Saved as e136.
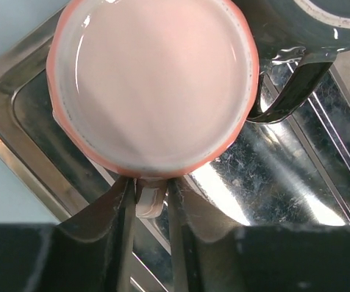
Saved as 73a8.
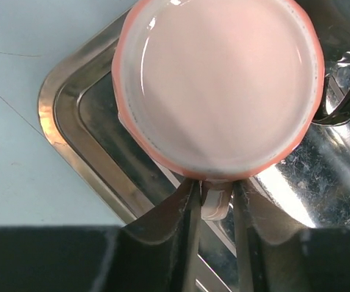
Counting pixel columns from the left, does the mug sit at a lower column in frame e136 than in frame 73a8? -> yes
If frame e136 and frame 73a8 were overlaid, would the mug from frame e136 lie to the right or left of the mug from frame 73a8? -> left
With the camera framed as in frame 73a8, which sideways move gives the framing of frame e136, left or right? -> right
